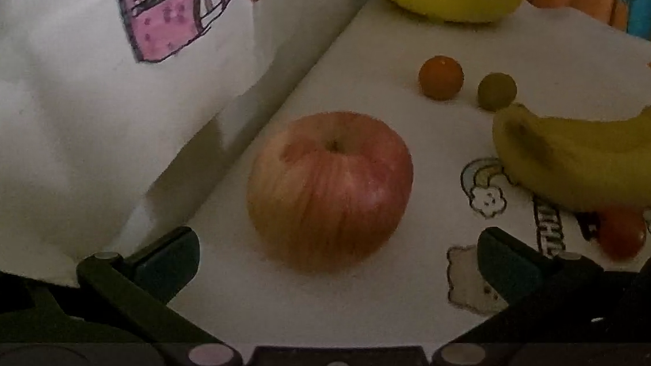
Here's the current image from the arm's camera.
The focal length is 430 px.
### From the camera's view, does putting your hand on the left side of the banana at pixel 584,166 and pushing move the banana toward the brownish fruit at pixel 440,75?
1. no 2. yes
1. no

### Would sliding the red apple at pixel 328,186 rightward in the image start closing the horizontal gap to the banana?
1. yes 2. no
1. yes

### Sweeping your eyes across the image from left to right, which do you reach first, the brownish fruit at pixel 440,75 or the red apple?
1. the red apple 2. the brownish fruit
1. the red apple

### If y counts upward from the bottom of the image, does min(y of the red apple, y of the brownish fruit at pixel 440,75) equal the y of the red apple?
1. no 2. yes
2. yes

### If the arm's fingers were set just wide enough for the red apple, would they be too wide for the brownish fruit at pixel 440,75?
1. no 2. yes
2. yes

### Should I tell someone to clear more table space for the brownish fruit at pixel 440,75 than for the red apple?
1. yes 2. no
2. no

